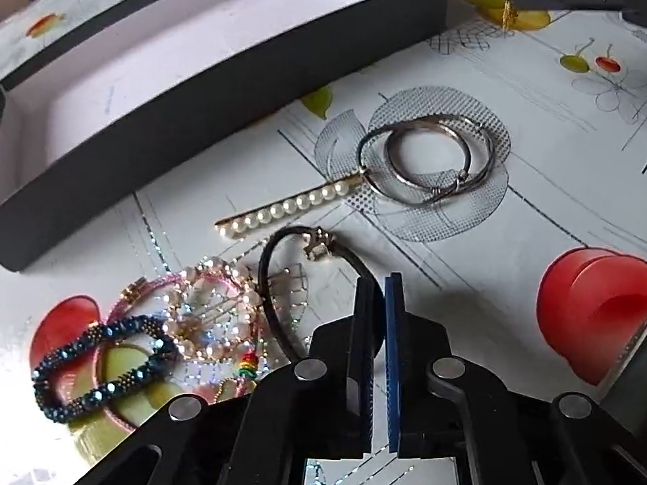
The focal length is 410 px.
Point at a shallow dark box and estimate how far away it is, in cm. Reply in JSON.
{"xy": [210, 51], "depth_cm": 24.0}
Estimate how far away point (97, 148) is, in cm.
14.4
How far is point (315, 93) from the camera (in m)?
0.208
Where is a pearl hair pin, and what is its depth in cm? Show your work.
Position in the image: (342, 187)
Endpoints: (219, 231), (363, 181)
Span in pixels = √((363 - 219)² + (231 - 181)²) = 152 px
Real span ≈ 6.3 cm
Distance from the camera = focal length × real span / span in pixels = 410 × 6.3 / 152 = 17.0 cm
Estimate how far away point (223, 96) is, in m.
0.174
